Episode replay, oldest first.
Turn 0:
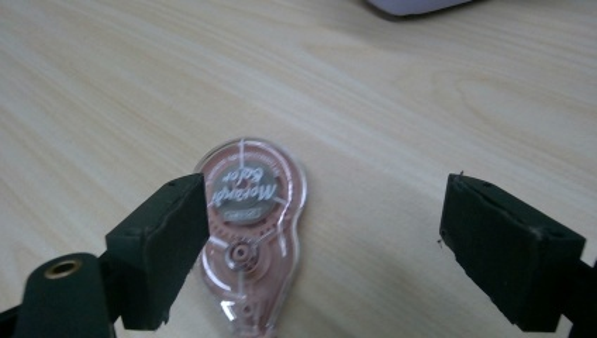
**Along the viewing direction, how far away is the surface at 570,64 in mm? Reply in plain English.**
In this image, the depth of the surface at 570,64 is roughly 160 mm.

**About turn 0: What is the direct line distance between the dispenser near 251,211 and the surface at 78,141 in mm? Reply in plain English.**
The vector from the dispenser near 251,211 to the surface at 78,141 has a length of 116 mm.

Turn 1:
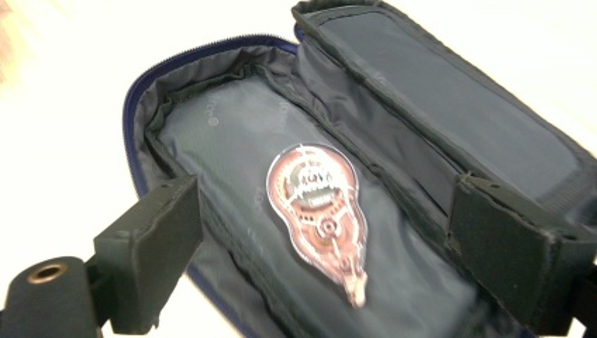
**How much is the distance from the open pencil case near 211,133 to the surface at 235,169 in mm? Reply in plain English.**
Taking depth into account, the open pencil case near 211,133 and the surface at 235,169 are 32 mm apart.

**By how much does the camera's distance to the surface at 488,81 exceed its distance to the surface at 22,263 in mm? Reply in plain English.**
Relative to the surface at 22,263, the surface at 488,81 is further back by 29 mm.

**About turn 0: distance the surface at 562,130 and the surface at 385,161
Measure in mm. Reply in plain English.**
As the crow flies, the surface at 562,130 to the surface at 385,161 is 84 mm.

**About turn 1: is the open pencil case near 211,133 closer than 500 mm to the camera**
yes

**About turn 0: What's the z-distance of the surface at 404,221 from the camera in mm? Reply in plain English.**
The distance between the lens and the surface at 404,221 is 129 mm.

